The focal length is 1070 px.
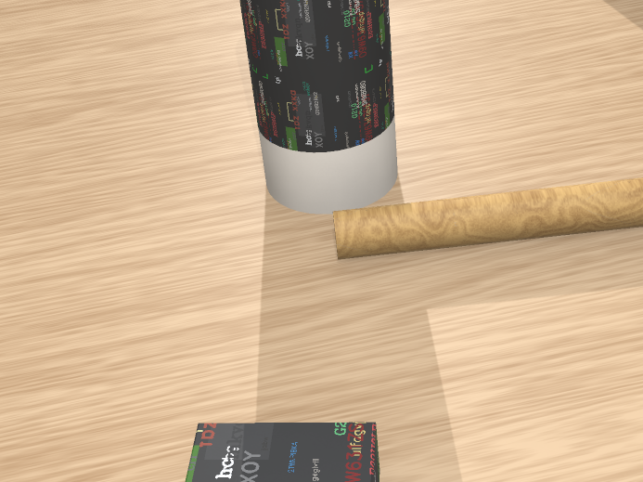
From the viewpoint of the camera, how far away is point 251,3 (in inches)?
20.89

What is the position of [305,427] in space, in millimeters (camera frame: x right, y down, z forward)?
(-6, 74, 423)

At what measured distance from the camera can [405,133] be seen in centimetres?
65.0

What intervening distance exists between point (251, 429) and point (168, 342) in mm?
106

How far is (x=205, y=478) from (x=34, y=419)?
4.52 inches

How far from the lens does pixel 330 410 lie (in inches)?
18.53

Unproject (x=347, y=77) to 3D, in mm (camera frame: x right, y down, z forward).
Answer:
(13, -82, 543)

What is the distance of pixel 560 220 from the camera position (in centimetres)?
54.0

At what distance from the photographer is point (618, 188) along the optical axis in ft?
1.776

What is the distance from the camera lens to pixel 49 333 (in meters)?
0.529

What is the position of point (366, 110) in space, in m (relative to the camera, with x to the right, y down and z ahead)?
(0.024, -0.068, 0.560)

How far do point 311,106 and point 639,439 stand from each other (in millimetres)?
229

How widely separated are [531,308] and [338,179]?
0.129 meters

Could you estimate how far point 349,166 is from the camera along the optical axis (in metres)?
0.573

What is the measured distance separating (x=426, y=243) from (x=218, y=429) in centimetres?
16.7

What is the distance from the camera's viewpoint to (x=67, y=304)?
547mm

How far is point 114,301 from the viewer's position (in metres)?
0.545

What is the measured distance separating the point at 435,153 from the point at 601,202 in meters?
0.121
